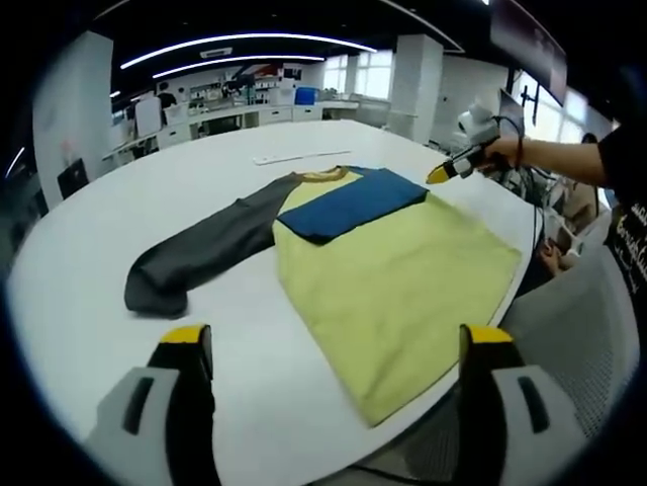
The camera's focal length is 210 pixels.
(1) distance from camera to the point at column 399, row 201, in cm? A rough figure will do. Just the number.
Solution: 38
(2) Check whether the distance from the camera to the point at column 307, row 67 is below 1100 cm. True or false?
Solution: True
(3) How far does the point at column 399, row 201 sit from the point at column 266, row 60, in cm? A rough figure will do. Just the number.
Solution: 722
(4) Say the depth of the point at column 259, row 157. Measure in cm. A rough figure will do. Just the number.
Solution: 56
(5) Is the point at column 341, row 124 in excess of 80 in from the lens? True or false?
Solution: False
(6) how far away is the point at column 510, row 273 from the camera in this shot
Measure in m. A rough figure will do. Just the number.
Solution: 0.25
